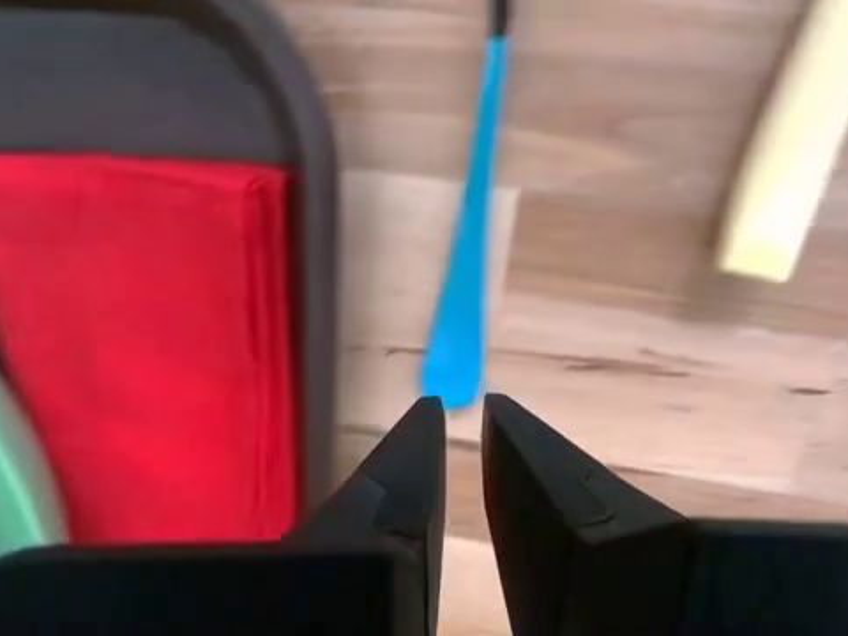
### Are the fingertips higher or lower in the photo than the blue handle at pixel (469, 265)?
lower

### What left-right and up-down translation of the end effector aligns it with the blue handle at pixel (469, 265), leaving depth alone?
10 millimetres right, 9 millimetres up

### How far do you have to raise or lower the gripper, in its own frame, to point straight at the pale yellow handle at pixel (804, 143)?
47 millimetres up

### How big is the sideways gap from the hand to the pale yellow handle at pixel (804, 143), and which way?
89 millimetres right

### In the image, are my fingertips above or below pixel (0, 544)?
above

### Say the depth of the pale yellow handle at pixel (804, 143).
approx. 141 millimetres

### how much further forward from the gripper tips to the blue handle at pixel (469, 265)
approx. 75 millimetres

